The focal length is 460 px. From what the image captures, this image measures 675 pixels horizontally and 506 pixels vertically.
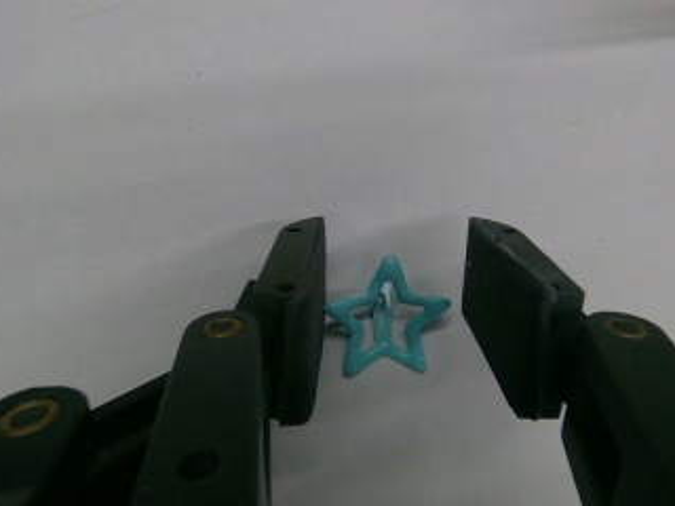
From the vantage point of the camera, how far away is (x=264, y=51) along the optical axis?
128 mm

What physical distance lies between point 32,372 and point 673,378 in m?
0.123

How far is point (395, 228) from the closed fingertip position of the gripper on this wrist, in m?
0.014

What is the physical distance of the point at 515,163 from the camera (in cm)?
13.1

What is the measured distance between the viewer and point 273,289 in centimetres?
7.7

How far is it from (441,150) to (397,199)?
0.067 ft

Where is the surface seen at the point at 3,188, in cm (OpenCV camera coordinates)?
(-7.9, -1.5, 11.2)

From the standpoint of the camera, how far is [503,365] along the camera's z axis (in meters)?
0.086

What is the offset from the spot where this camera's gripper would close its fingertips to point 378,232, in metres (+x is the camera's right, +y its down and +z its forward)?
(-0.006, -0.007, 0.010)

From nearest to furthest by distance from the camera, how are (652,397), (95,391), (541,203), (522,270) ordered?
(652,397)
(522,270)
(95,391)
(541,203)

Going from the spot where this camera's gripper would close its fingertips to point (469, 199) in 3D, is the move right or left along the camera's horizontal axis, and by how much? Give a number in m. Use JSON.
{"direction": "right", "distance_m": 0.020}

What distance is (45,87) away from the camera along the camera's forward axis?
0.389ft

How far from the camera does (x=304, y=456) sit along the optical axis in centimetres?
10.6

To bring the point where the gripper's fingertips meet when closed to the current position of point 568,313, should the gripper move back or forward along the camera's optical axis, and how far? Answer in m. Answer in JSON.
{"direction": "back", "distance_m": 0.039}

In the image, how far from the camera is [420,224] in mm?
123

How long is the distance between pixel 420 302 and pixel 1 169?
0.348 ft

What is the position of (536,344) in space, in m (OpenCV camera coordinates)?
(0.034, 0.015, 0.075)

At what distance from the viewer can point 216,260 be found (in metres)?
0.114

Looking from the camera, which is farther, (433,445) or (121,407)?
(433,445)

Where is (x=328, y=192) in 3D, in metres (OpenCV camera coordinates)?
(-0.002, -0.016, 0.122)

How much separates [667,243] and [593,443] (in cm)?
9.7

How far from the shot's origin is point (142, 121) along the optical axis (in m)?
0.120

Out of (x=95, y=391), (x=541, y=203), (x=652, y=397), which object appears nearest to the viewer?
(x=652, y=397)

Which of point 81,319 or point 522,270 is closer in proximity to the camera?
point 522,270

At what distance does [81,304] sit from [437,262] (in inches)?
3.43

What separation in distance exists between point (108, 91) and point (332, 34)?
6.2cm

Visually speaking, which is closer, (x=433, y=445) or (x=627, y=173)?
(x=433, y=445)
